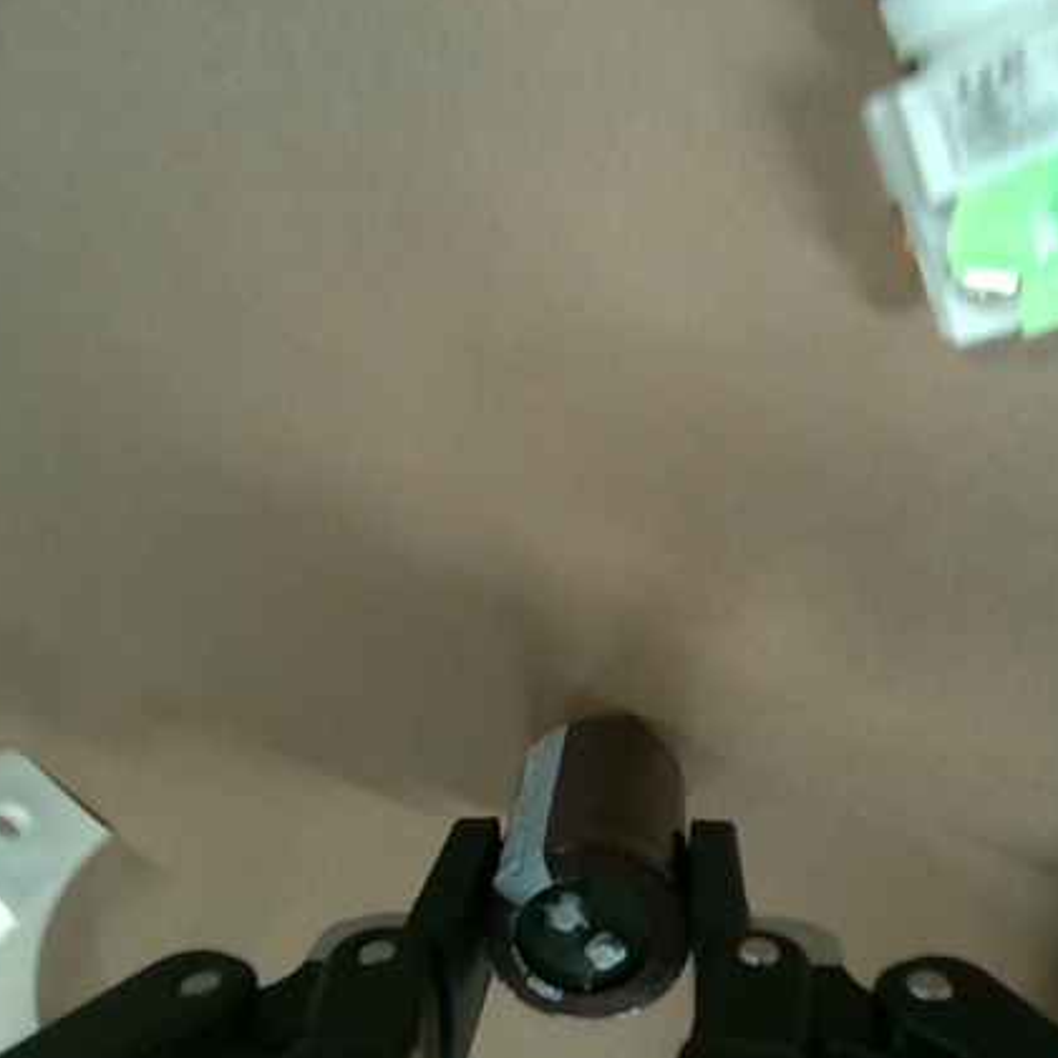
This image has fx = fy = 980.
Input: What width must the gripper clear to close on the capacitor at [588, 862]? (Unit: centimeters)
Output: 2.8 centimeters
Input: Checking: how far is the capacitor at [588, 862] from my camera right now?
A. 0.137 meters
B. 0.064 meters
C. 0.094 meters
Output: A
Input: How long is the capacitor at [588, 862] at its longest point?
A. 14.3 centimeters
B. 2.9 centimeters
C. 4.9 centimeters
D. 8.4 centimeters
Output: C
